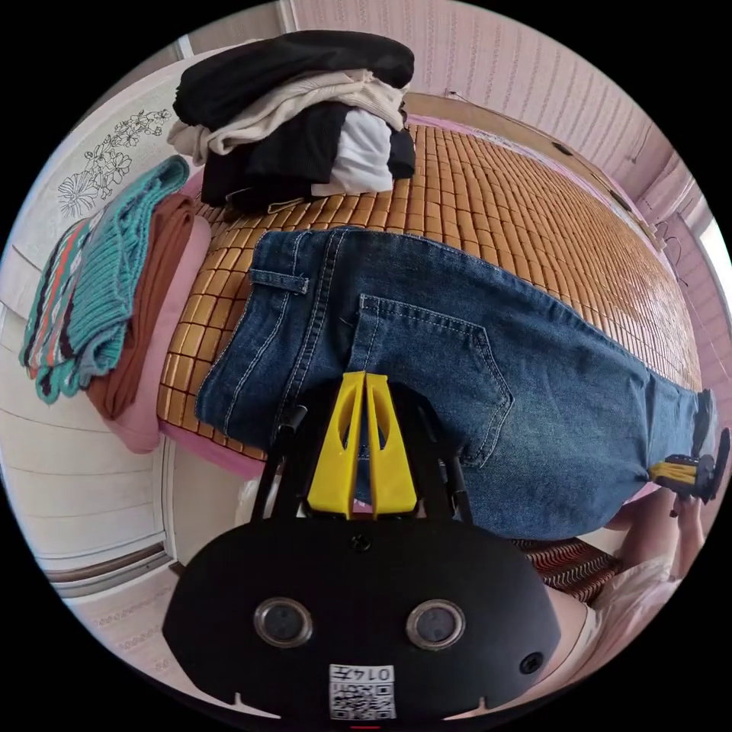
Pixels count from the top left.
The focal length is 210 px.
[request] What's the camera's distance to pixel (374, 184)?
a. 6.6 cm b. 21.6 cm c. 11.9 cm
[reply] b
